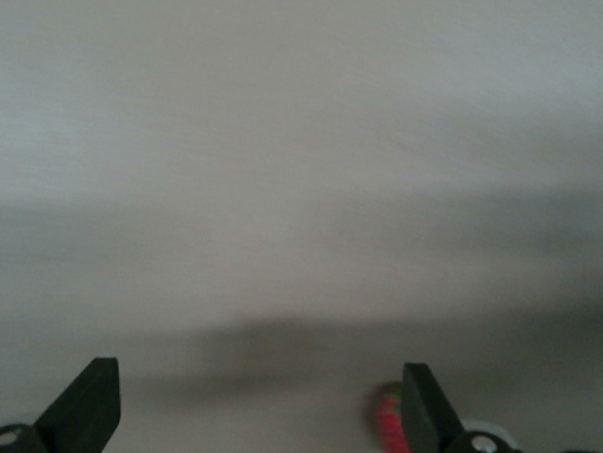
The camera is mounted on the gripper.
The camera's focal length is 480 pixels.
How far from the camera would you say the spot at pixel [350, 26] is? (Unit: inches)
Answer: Depth: 8.8 in.
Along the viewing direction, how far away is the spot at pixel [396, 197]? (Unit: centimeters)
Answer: I'd estimate 23.3 cm.
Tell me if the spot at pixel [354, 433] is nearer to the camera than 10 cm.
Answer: No.
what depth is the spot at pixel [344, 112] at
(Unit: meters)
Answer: Estimated at 0.227 m.
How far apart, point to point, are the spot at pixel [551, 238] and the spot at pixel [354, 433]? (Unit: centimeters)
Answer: Around 13.8 cm, point to point.
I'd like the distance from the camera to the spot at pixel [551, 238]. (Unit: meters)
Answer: Maybe 0.240 m.
